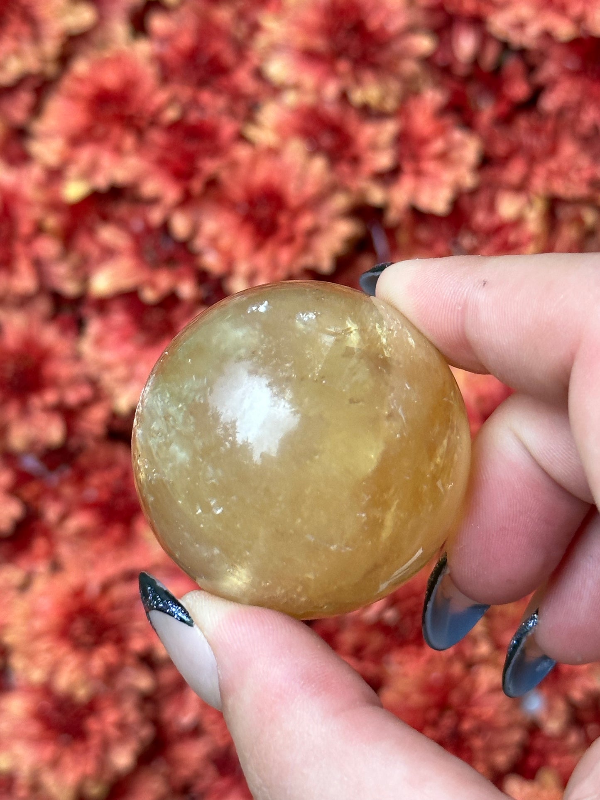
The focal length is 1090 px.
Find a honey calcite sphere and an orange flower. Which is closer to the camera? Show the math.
Honey calcite sphere: at (301, 449), depth ≈ 17.5 cm
Orange flower: at (272, 217), depth ≈ 27.3 cm
Comparison: 17.5 < 27.3
Closer: honey calcite sphere
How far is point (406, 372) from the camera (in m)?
0.184
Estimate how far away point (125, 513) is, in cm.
27.8
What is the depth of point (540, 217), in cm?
28.1
